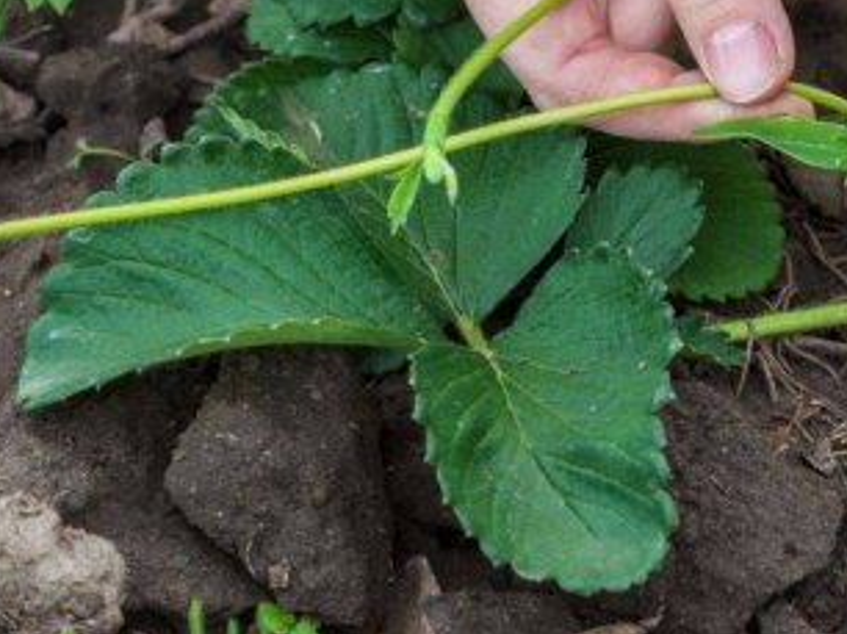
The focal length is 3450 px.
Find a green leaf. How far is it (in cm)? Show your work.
Pixel: (220, 278)
Endpoints: (42, 305), (408, 250)
Size in the image = √((408 − 42)² + (305 − 250)²) = 370 px
Physical size ≈ 7.2 cm
Distance from the camera = focal length × physical size ÷ size in the image = 3450 × 7.2 ÷ 370 = 67.1 cm
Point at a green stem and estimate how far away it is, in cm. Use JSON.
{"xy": [164, 206], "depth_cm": 66.5}
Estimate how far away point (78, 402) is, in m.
0.68
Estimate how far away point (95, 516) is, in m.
0.67
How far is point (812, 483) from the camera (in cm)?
68.0
